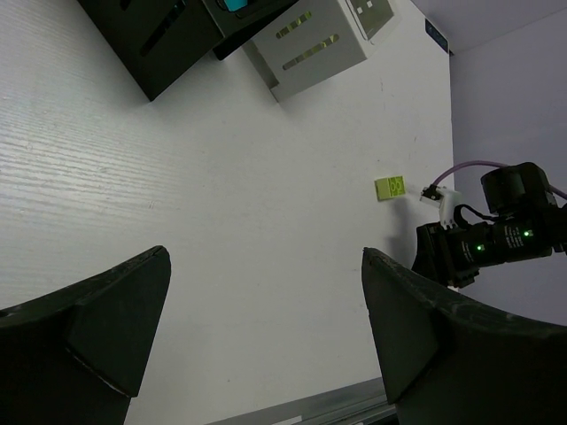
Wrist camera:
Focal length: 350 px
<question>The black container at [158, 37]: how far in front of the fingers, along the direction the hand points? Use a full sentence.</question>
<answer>The along-axis distance from the fingertips to the black container at [158, 37] works out to 18.7 cm.</answer>
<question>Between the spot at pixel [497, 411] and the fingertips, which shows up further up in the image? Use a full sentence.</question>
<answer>In the image, the fingertips appear further up.</answer>
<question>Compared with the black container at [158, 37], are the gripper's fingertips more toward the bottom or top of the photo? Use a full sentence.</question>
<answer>The gripper's fingertips are closer to the bottom edge than the black container at [158, 37].</answer>
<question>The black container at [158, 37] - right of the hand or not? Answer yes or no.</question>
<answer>No</answer>
